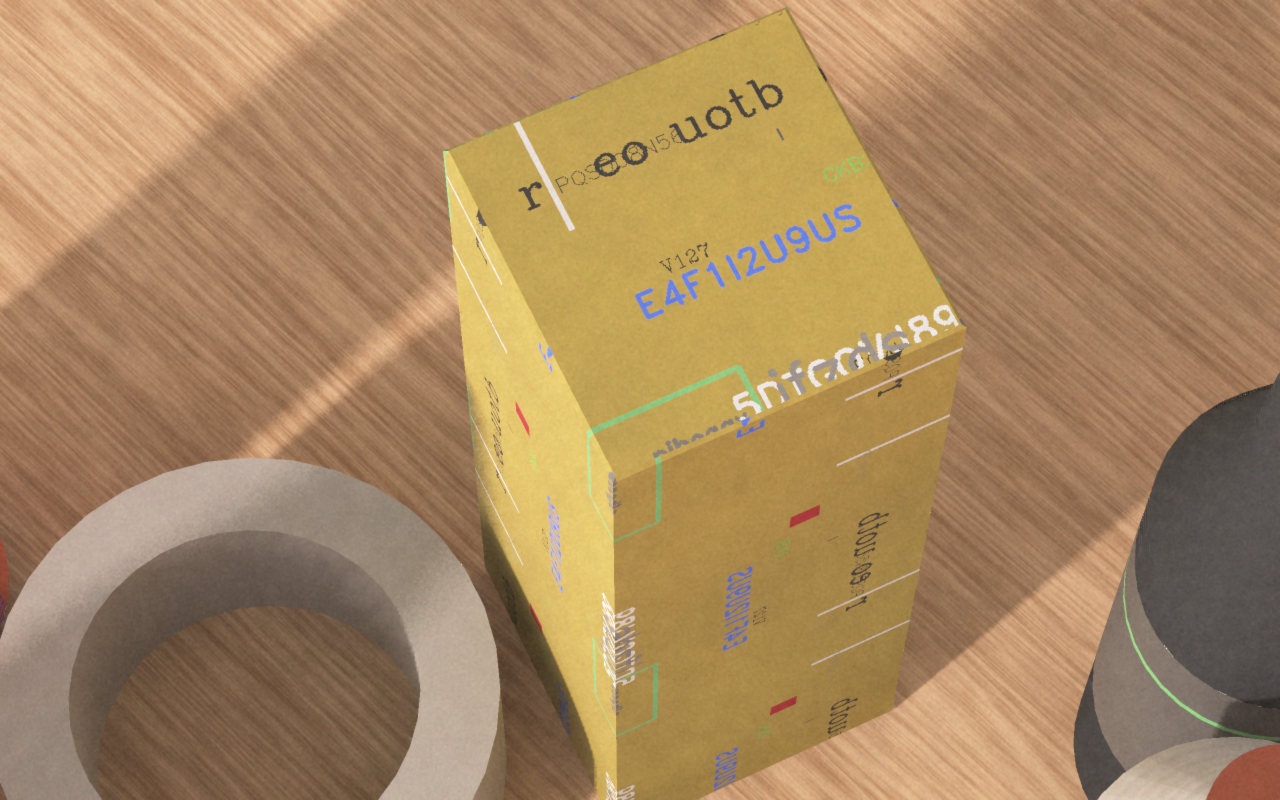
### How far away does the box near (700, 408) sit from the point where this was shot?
About 66.3 cm

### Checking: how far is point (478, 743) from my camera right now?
About 81.1 cm

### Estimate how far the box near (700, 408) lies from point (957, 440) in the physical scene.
About 23.8 cm

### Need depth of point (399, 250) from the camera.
About 91.1 cm

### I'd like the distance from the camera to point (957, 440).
About 89.1 cm

